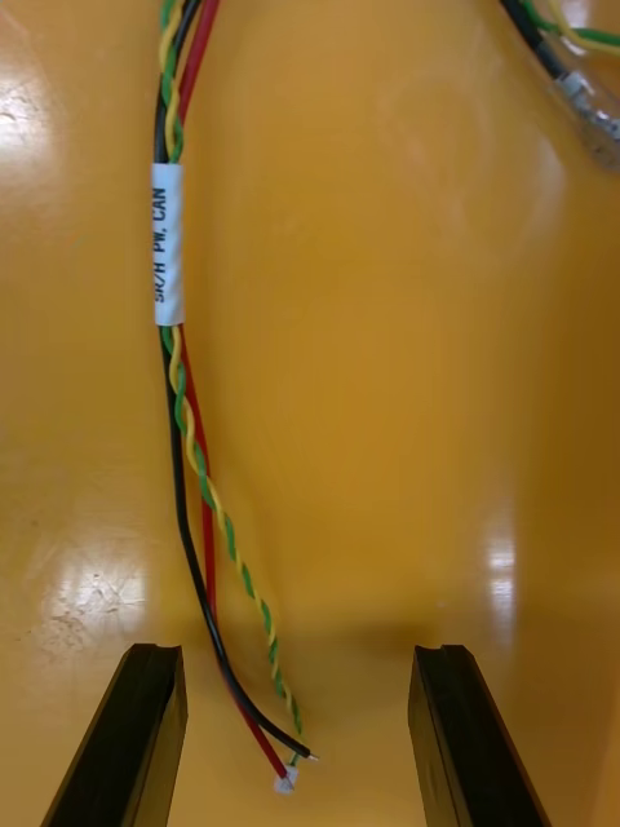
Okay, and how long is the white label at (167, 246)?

approx. 2.4 centimetres

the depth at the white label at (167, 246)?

approx. 7.7 centimetres

